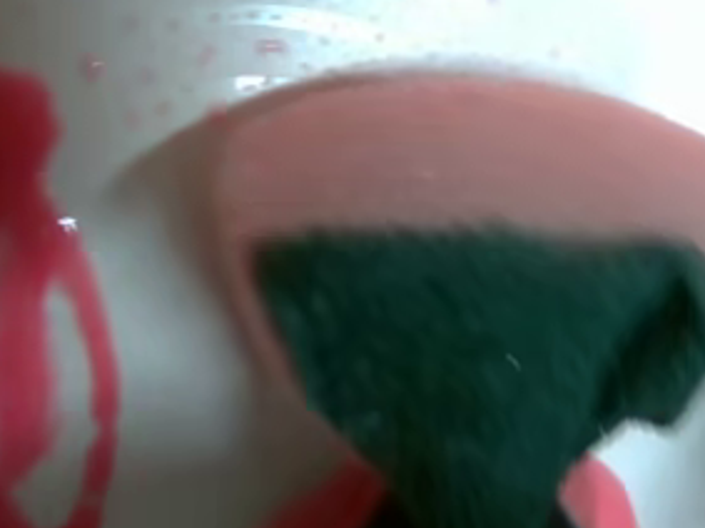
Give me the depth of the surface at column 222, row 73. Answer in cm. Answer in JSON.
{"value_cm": 8.5}
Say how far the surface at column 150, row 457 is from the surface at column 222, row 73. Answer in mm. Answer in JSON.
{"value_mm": 43}
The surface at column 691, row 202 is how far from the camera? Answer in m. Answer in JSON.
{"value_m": 0.105}
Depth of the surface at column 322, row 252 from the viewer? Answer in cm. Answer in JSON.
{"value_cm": 9.2}
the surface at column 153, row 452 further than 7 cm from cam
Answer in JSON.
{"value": true}
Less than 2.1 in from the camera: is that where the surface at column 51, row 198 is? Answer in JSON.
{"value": false}
